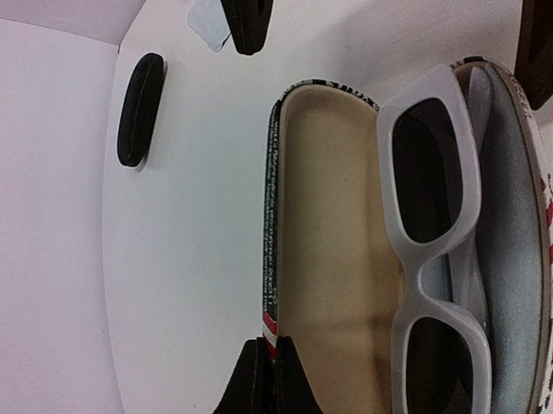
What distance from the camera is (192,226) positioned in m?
0.264

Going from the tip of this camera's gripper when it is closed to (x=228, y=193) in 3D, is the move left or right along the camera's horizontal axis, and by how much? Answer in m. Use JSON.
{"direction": "left", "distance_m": 0.030}

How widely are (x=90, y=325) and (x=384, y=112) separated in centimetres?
66.0

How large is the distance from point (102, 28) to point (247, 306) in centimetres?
84.0

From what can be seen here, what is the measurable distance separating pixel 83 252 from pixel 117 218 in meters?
0.183

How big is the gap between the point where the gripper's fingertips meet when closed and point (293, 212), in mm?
51

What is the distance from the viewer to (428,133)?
8.8cm

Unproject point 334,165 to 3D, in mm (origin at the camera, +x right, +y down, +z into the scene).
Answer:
(26, -14, 112)

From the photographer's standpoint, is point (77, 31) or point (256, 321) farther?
point (77, 31)

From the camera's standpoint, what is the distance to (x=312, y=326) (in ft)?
0.320

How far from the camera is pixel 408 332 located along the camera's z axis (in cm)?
8.5

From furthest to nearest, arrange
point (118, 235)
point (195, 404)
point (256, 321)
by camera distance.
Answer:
1. point (118, 235)
2. point (195, 404)
3. point (256, 321)

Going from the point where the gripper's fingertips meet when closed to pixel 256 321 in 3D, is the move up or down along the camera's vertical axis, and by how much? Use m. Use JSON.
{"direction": "down", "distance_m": 0.029}

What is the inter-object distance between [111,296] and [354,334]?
0.525 m

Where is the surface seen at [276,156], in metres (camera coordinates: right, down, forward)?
(0.003, -0.015, 0.093)

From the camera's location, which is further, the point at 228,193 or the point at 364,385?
the point at 228,193

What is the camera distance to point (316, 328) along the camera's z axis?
0.098 m

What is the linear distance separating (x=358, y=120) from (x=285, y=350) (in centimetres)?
9.2

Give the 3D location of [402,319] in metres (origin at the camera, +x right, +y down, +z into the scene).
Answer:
(0.046, 0.040, 0.088)

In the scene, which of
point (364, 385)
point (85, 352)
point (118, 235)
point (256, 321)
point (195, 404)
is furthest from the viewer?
point (85, 352)

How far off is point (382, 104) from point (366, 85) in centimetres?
1.6

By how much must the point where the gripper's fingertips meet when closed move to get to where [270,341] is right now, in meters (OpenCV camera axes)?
(0.001, -0.011, -0.011)

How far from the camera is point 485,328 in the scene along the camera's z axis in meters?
0.064

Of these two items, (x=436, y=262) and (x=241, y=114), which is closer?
(x=436, y=262)

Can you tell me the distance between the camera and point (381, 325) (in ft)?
0.333

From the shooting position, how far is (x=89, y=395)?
45.7cm

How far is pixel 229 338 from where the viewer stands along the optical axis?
0.698 ft
